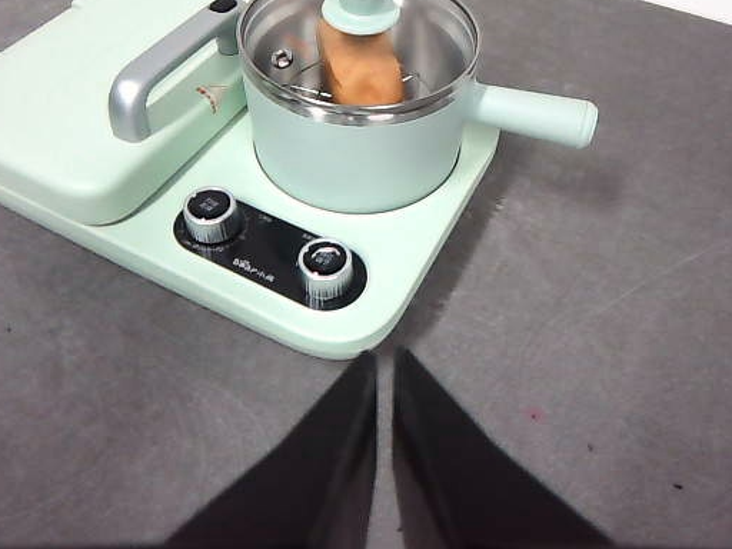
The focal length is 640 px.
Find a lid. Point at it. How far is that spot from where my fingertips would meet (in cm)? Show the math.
Where the fingertips would meet: at (386, 371), depth ≈ 12.3 cm
Lid: at (359, 19), depth ≈ 39.6 cm
Forward = object depth − fingertip depth = 39.6 − 12.3 = 27.3 cm
Right of the fingertips ≈ -1.5 cm
Down from the fingertips ≈ -15.1 cm
Total distance = √(forward² + right² + down²) = √(27.3² + (-1.5)² + (-15.1)²) = 31.2 cm
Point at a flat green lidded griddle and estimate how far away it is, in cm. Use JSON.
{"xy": [43, 106], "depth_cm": 43.8}
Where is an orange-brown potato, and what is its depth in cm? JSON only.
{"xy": [359, 76], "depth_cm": 41.5}
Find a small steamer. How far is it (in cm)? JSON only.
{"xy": [358, 149], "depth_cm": 38.8}
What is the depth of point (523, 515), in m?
0.071
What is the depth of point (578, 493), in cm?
37.6
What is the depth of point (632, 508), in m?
0.372
